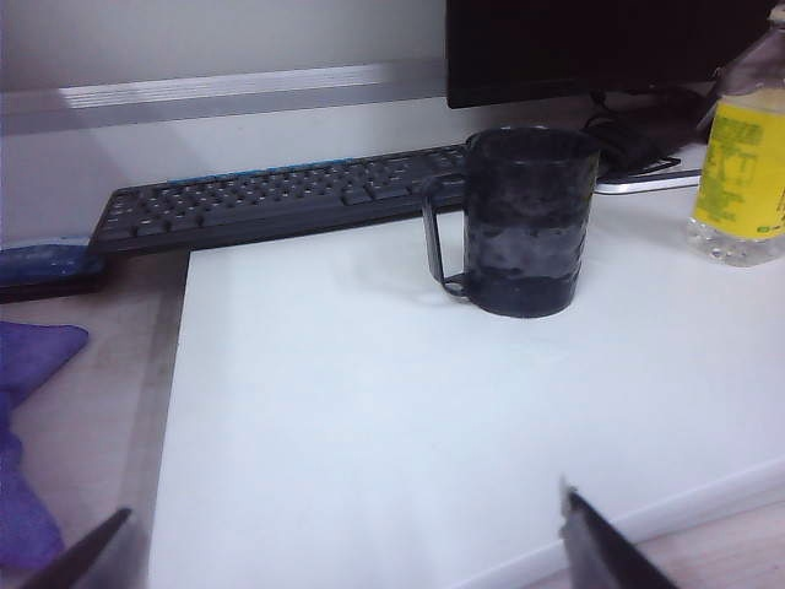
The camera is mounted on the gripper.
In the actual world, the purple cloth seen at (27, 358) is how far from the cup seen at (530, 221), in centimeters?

35.1 cm

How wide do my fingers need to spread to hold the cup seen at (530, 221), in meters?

0.097 m

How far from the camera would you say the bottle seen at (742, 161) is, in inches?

14.3 in

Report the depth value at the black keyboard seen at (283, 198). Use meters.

0.476 m

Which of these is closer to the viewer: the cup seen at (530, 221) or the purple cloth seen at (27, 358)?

the cup

